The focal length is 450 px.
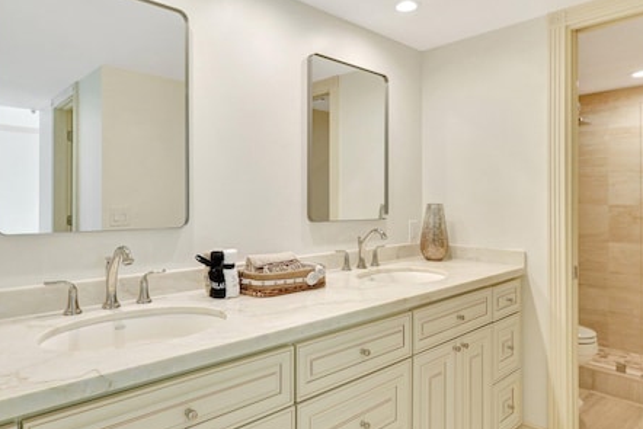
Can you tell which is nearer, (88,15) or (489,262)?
(88,15)

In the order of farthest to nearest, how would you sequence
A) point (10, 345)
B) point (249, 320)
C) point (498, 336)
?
point (498, 336) → point (249, 320) → point (10, 345)

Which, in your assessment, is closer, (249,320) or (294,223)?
(249,320)

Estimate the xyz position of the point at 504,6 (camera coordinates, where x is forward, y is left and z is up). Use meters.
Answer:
(2.19, -0.88, 1.01)

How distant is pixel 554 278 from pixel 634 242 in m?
1.94

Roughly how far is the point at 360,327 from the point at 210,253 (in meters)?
0.61

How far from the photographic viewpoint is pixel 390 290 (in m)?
1.75

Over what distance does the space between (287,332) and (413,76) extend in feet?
6.63

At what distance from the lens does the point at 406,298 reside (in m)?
1.62

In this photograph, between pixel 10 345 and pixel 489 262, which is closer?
pixel 10 345

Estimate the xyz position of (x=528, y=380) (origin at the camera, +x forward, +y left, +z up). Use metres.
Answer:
(2.37, -1.08, -0.86)

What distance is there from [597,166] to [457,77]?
1.96 m

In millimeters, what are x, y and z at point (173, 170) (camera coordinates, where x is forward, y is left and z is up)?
(1653, 547, 162)

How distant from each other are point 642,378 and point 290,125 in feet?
9.44

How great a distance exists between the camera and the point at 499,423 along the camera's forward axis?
2171 millimetres

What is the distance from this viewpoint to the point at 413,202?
275 cm

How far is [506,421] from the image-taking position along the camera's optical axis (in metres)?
2.23

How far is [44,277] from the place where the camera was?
4.51 ft

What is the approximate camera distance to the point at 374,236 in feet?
8.21

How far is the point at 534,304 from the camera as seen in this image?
92.4 inches

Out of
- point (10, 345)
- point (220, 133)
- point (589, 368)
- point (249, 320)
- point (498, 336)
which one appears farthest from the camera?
point (589, 368)

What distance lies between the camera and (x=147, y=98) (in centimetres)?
160

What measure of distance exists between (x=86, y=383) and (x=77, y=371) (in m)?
0.05
